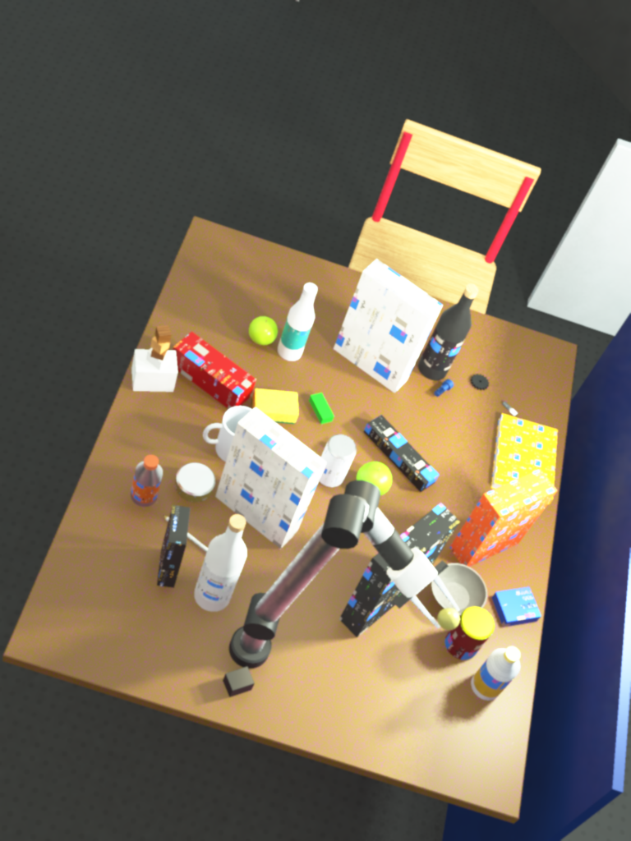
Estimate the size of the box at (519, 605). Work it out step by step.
True span: about 9.1 cm
Edges: (496, 610), (536, 603)
Span in pixels = sqrt((536 - 496)^2 + (610 - 603)^2) = 41 px
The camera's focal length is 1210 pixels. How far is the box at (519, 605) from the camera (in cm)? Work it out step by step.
Depth = focal length * true span / span in pixels = 1210 * 9.1 / 41 = 268.6 cm
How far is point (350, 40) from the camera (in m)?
5.09
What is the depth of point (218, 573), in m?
2.35
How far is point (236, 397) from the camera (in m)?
2.74
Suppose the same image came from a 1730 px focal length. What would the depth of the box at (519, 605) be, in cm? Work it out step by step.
Depth = focal length * true span / span in pixels = 1730 * 9.1 / 41 = 384.0 cm
